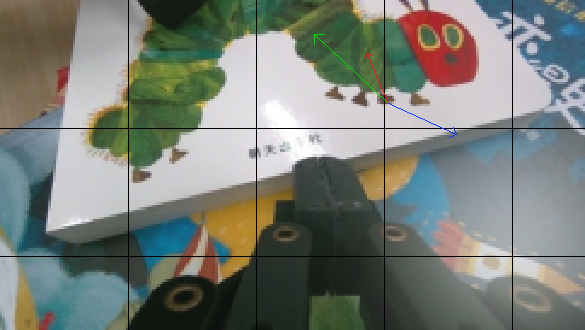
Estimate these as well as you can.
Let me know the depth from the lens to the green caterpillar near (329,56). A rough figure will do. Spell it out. twelve centimetres
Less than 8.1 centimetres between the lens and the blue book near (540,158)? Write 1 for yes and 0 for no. 0
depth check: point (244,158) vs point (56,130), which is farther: point (56,130)
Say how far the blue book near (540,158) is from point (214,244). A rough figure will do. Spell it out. twelve centimetres
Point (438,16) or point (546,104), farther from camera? point (438,16)
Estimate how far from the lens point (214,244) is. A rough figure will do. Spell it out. eleven centimetres
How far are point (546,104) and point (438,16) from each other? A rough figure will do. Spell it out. five centimetres
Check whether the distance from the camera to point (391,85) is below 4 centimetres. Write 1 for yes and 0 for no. 0
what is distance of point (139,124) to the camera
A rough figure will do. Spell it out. eleven centimetres
